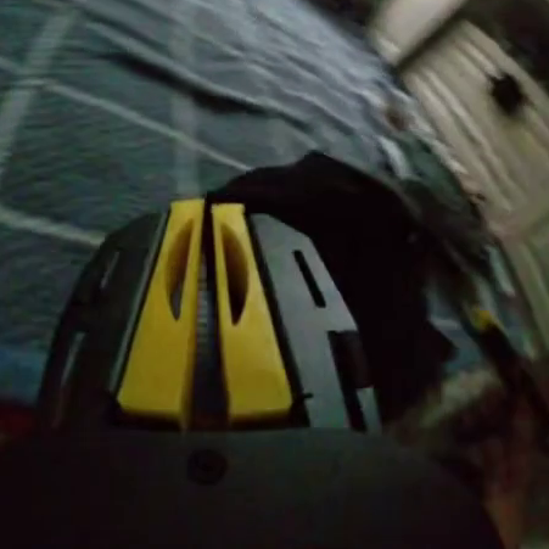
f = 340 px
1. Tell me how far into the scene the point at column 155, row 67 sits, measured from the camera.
It's about 18.0 inches away.
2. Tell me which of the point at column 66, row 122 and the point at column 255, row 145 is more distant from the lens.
The point at column 255, row 145, it's more distant.
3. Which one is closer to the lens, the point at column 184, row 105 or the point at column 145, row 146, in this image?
The point at column 145, row 146.
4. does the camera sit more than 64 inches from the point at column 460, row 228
No.
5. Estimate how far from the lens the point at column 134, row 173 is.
Estimated at 13.8 inches.
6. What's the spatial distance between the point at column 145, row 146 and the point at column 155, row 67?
That's roughly 7.6 inches.
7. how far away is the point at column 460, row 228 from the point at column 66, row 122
Roughly 39.4 inches.
